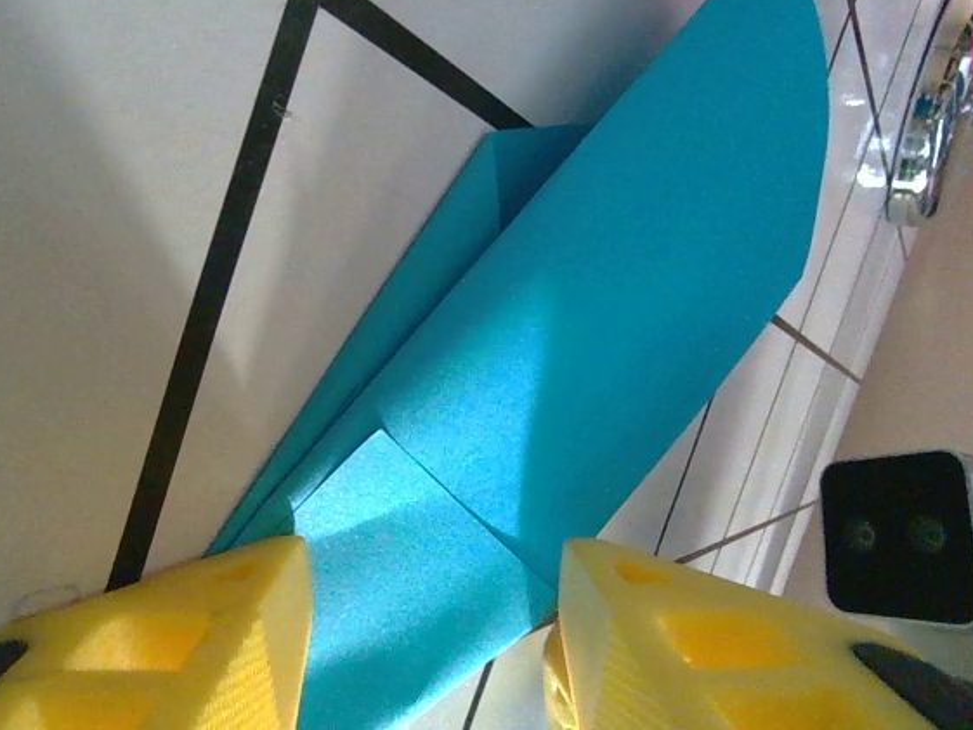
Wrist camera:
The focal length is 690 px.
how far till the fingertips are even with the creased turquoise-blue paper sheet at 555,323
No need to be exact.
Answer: 3 centimeters or so.
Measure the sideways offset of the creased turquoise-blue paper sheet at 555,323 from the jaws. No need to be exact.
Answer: 2 centimeters to the right or so.
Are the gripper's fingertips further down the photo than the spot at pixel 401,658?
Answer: No.
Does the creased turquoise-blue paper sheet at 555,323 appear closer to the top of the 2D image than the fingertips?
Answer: Yes.
